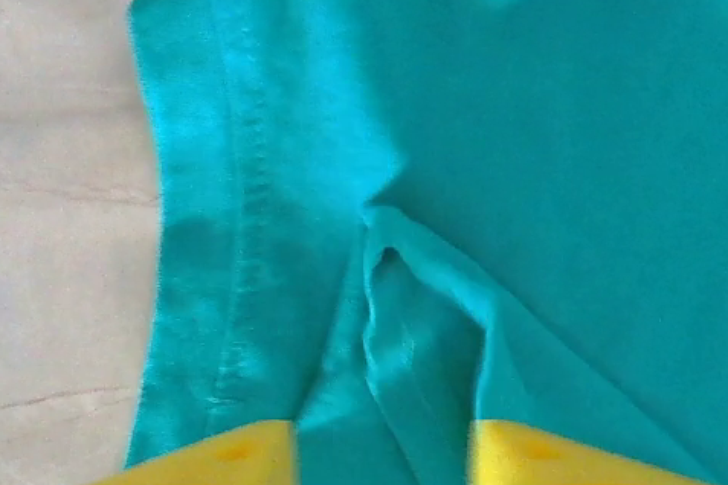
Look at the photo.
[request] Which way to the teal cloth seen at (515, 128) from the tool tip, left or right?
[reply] Right
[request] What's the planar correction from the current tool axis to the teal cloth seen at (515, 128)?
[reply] Right 1.3 in, up 1.2 in
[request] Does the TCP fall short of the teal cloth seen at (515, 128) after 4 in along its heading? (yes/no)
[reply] No
